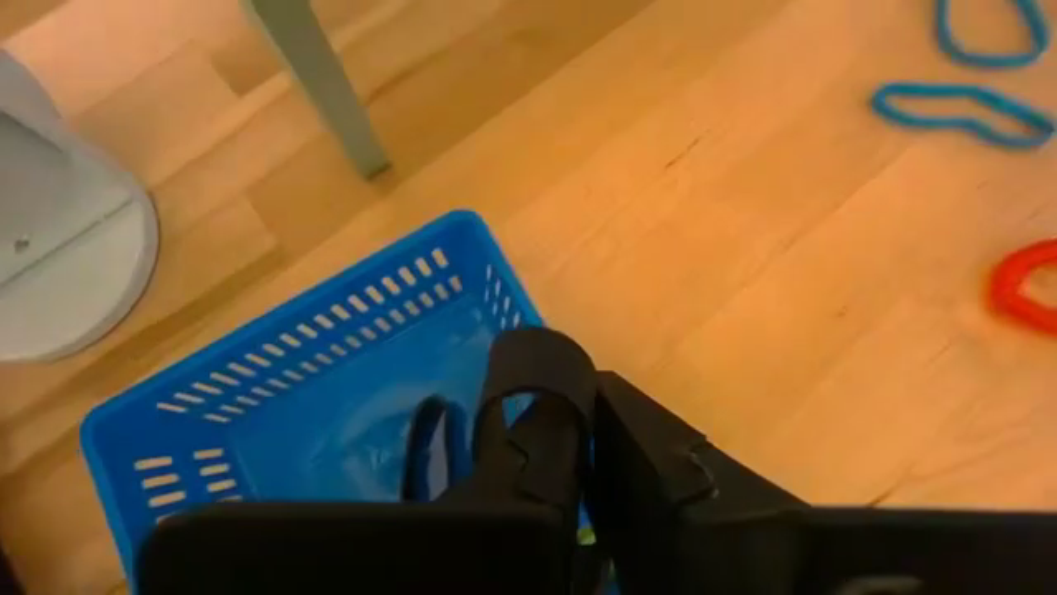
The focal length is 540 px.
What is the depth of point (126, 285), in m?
0.240
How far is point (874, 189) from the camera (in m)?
0.248
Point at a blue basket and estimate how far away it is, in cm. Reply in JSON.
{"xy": [314, 389], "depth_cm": 23.0}
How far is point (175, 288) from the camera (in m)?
0.247
